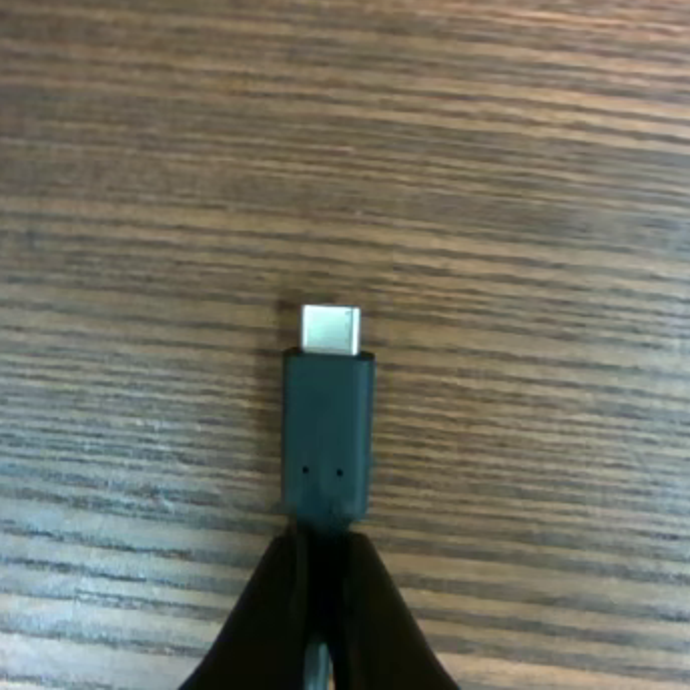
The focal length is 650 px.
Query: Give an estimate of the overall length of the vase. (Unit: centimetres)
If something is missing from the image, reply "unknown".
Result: unknown
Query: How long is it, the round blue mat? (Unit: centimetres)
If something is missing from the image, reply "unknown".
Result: unknown
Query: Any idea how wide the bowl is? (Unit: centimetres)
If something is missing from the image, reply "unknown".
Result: unknown
